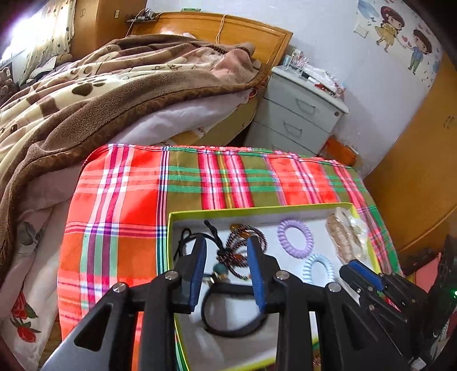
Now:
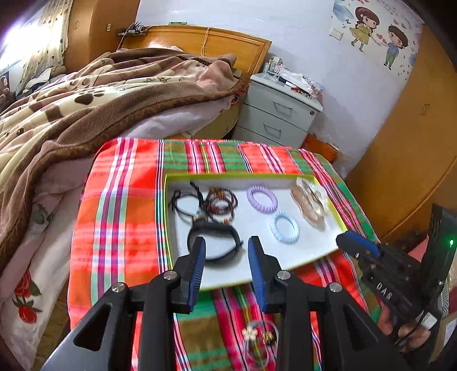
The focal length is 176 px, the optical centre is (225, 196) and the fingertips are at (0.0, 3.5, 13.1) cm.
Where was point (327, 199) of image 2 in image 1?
[366, 237]
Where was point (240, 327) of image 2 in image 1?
out of view
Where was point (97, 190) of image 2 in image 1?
[81, 223]
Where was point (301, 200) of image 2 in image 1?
[339, 238]
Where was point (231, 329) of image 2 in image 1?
out of view
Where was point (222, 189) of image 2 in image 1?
[248, 227]
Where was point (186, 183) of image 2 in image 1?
[198, 221]
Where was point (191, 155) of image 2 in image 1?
[205, 171]
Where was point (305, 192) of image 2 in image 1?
[345, 229]
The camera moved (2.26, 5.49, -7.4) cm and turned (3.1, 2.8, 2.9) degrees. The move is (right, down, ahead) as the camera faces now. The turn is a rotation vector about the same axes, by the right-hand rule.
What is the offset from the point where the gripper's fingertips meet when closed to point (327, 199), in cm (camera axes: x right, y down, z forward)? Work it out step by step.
Same point in image 1: (366, 237)
Lens distortion: too large to triangulate
Depth ≈ 27.0 cm
Right of the camera ≈ 17.7 cm
Down from the camera ≈ 0.6 cm
From the fingertips = (right, down, depth) - fingertips = (17.7, 0.6, 27.0) - (0.0, 3.5, 13.1) = (17.7, -2.9, 13.9) cm
Between the fingers? no
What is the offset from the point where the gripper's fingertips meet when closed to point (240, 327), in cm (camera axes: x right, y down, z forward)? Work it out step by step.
Same point in image 1: out of view, so can't triangulate
Depth ≈ 15.3 cm
Right of the camera ≈ 1.6 cm
Down from the camera ≈ 14.4 cm
From the fingertips = (right, down, depth) - fingertips = (1.6, 14.4, 15.3) - (0.0, 3.5, 13.1) = (1.6, 10.9, 2.2) cm
Between the fingers? no
